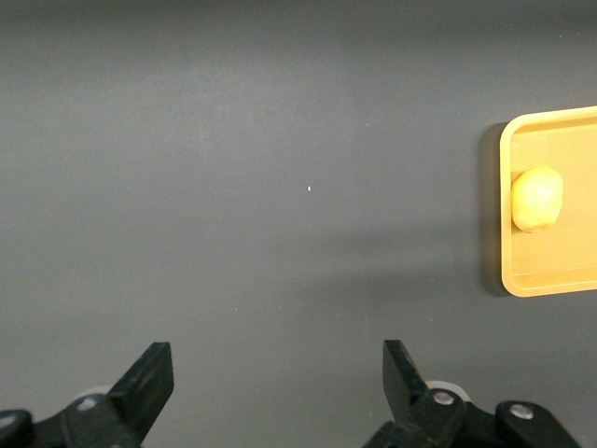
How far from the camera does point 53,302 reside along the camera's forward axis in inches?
22.28

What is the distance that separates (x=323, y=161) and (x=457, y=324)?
33.7cm

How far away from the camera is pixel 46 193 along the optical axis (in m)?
0.534

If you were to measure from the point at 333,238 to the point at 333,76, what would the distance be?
234 mm

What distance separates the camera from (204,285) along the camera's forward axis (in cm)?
56.2

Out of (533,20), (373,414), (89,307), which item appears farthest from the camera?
(373,414)

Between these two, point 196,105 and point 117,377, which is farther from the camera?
point 117,377

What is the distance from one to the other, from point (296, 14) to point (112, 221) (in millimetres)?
400

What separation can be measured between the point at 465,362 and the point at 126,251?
0.570 meters

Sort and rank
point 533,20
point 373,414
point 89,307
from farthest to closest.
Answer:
point 373,414, point 89,307, point 533,20

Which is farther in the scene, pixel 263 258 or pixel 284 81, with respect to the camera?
pixel 263 258

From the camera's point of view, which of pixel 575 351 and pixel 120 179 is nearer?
pixel 120 179

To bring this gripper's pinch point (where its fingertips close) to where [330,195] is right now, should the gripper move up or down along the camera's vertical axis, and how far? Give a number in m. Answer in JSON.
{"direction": "up", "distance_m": 0.110}

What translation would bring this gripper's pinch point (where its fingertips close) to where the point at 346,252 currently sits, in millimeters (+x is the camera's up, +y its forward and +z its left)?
(25, 390, -79)

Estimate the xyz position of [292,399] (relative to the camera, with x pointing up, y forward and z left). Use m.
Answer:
(-0.284, 0.599, 0.015)

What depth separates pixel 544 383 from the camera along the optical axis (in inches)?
23.48

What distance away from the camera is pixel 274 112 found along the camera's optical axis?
20.30 inches

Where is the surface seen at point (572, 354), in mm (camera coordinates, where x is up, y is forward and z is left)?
(-207, 587, -444)

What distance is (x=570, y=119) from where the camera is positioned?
0.501 metres

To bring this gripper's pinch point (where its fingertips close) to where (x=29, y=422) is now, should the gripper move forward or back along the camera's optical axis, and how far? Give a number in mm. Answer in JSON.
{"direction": "back", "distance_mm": 65}

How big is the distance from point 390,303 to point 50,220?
0.536 meters

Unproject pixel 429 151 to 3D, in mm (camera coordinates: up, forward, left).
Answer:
(112, 527, -187)

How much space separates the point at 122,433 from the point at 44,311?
61.1 cm

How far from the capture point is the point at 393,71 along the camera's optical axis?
50.6 cm

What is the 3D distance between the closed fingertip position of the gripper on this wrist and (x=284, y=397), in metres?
0.486

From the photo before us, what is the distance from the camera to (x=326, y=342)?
581mm

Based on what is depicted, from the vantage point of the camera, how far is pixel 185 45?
0.499 meters
